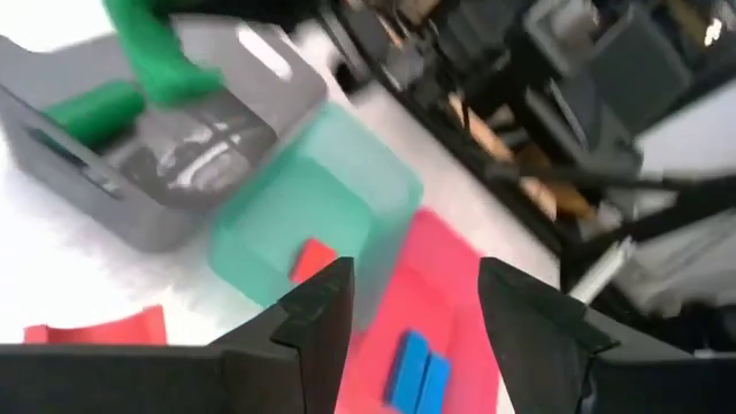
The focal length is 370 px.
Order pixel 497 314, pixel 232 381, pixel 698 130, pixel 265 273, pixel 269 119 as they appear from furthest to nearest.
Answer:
pixel 698 130
pixel 269 119
pixel 265 273
pixel 497 314
pixel 232 381

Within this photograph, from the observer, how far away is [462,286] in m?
0.395

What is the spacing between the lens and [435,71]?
519 mm

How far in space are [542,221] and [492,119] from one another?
32.7 cm

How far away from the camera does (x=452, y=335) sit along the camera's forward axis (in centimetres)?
38.4

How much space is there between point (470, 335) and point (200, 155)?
0.300 metres

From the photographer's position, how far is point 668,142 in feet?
7.567

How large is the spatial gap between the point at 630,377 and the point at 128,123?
13.36 inches

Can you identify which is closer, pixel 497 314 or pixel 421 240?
pixel 497 314

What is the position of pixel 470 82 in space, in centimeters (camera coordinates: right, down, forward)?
(13.7, -17.7, 51.2)

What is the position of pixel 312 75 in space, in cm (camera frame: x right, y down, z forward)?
(-5.2, -12.0, 32.8)

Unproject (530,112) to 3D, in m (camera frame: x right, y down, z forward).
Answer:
(0.339, -0.210, 0.789)

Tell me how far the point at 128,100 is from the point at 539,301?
298 mm

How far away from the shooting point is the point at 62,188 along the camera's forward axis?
226 millimetres

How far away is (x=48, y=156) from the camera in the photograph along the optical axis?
20.6cm

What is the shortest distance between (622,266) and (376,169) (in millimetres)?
442

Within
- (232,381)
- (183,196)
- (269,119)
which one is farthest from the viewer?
(269,119)

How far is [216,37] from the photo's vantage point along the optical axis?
0.328 m

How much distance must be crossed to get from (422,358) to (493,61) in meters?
0.373

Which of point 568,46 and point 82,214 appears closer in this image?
point 82,214

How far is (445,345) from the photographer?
1.234 ft

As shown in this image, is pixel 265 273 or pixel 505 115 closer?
pixel 265 273

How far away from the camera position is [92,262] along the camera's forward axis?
0.767ft
